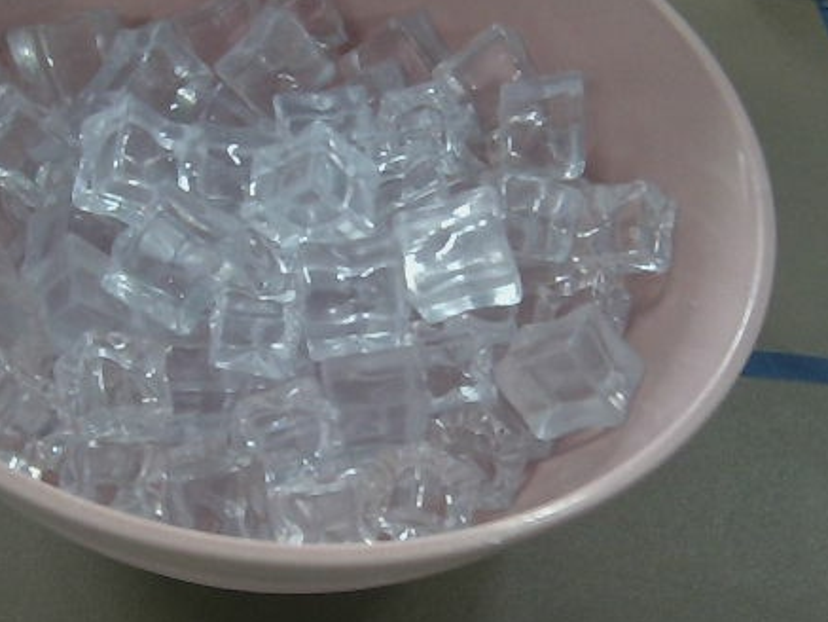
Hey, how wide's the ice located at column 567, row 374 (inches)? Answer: It measures about 1.2 in.
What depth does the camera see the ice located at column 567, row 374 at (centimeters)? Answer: It's 20.0 cm away.
